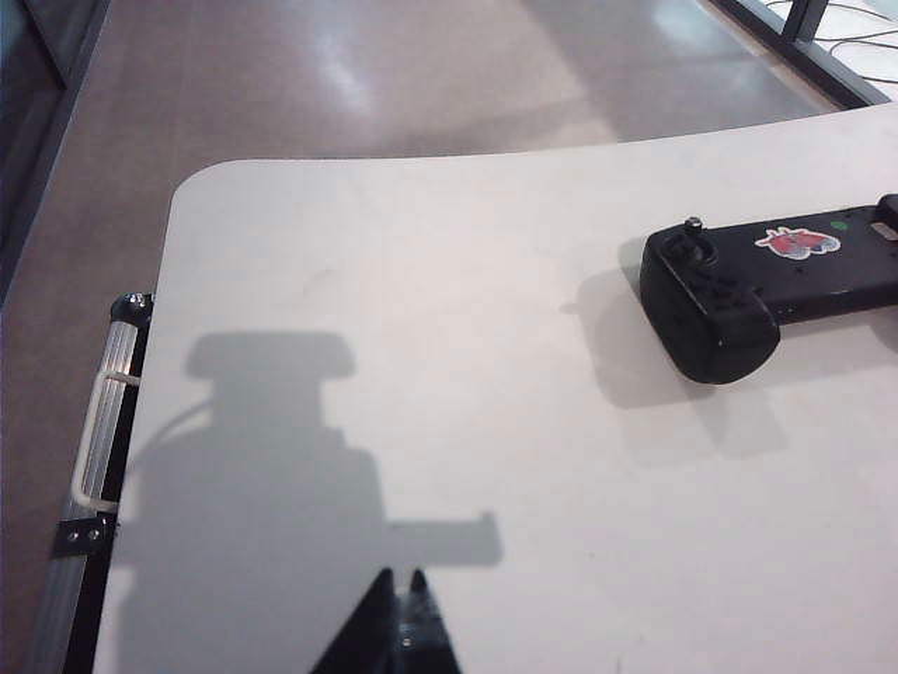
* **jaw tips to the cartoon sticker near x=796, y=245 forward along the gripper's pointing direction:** 32cm
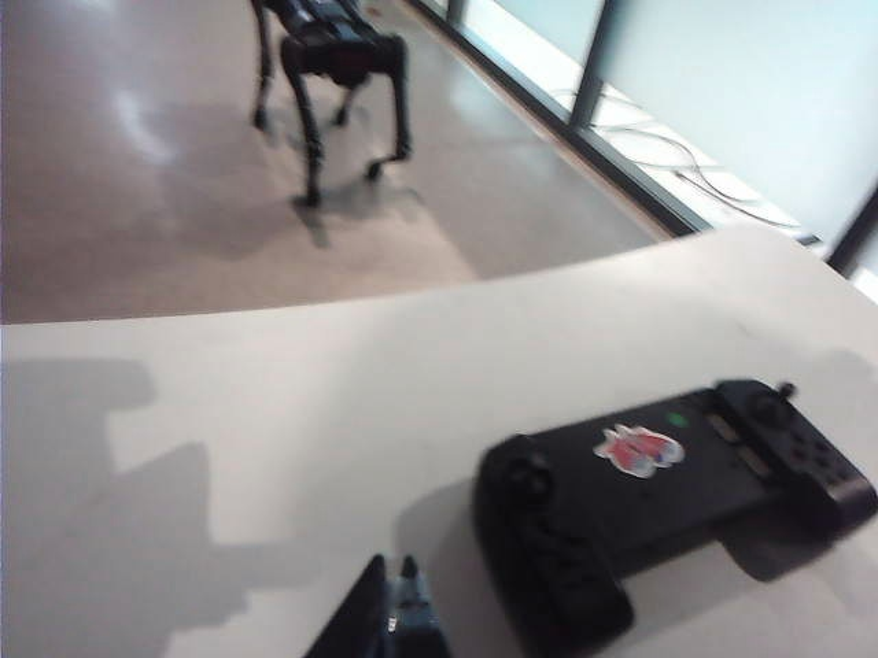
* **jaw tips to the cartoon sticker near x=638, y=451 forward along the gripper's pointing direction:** 21cm
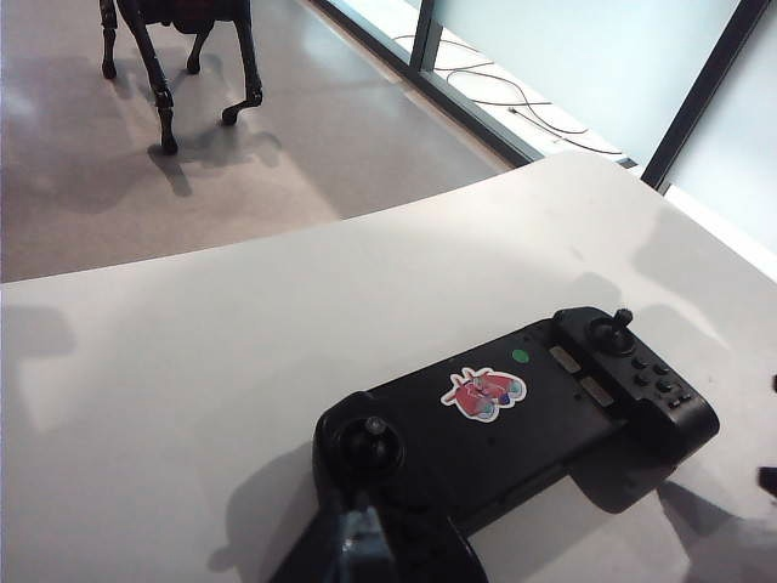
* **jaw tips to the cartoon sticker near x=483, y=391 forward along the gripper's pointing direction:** 18cm
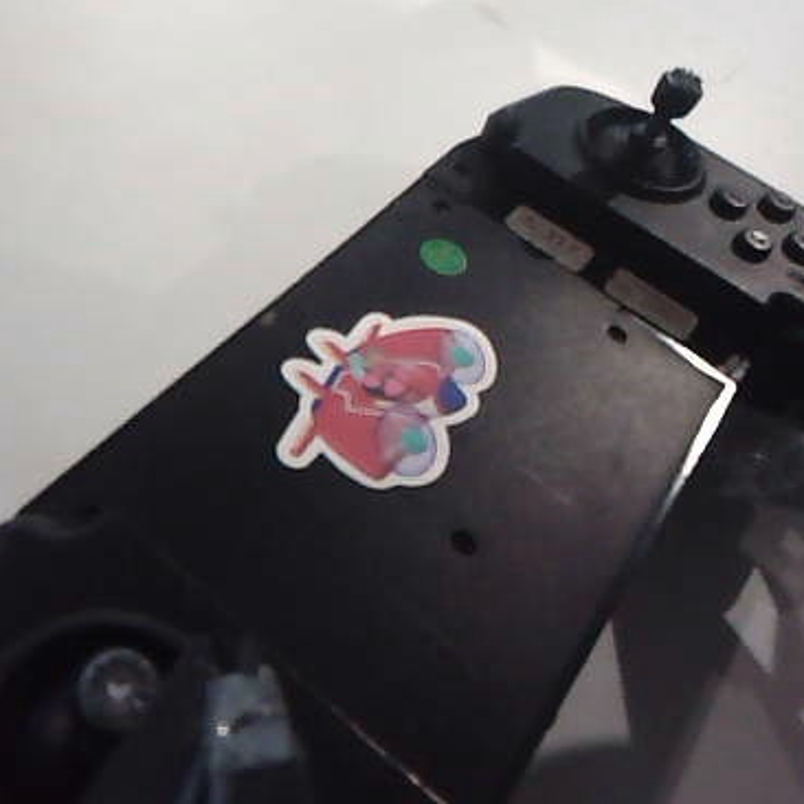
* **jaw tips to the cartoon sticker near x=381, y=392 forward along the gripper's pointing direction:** 8cm
